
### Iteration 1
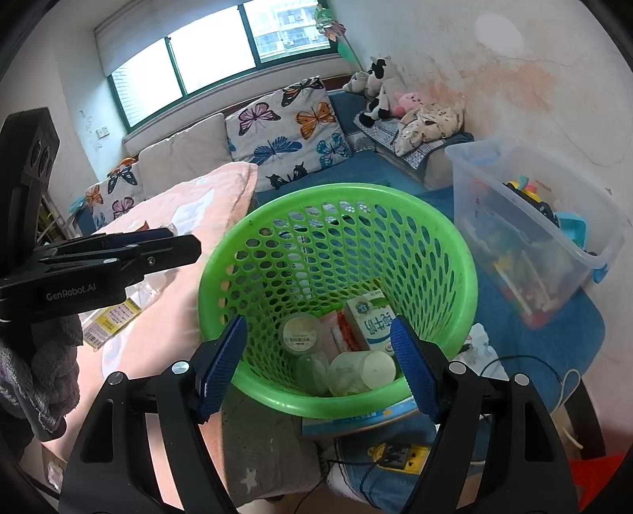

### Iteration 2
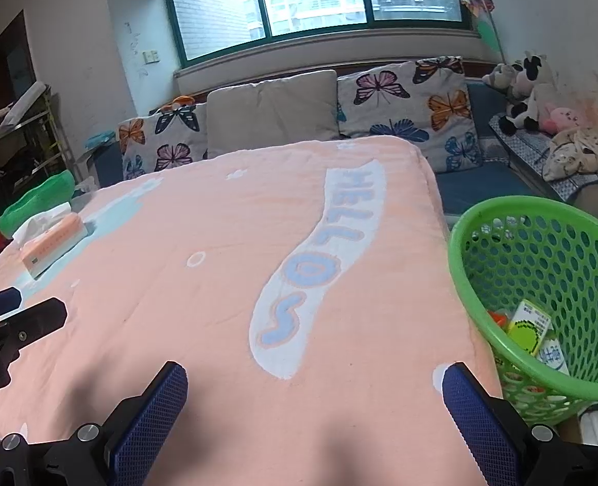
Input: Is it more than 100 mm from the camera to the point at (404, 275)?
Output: yes
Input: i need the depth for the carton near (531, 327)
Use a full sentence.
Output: The distance from the camera to the carton near (531, 327) is 300 mm.
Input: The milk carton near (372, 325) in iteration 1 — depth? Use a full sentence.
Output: The distance between the camera and the milk carton near (372, 325) in iteration 1 comes out to 343 mm.
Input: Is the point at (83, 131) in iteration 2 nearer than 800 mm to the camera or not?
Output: no
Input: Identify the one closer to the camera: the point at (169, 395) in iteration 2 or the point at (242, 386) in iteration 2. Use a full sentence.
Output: Of the point at (169, 395) in iteration 2 and the point at (242, 386) in iteration 2, the shallower in depth is the point at (169, 395) in iteration 2.
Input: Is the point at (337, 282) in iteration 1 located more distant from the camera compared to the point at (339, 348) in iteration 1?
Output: yes
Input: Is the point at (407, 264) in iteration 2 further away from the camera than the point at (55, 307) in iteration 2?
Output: yes
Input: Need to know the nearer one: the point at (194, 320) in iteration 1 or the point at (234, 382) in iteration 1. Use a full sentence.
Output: Looking at the point at (194, 320) in iteration 1 and the point at (234, 382) in iteration 1, the camera sits closer to the point at (234, 382) in iteration 1.
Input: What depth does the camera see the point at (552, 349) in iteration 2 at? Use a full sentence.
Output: Along the camera's viewing axis, the point at (552, 349) in iteration 2 is 317 mm out.
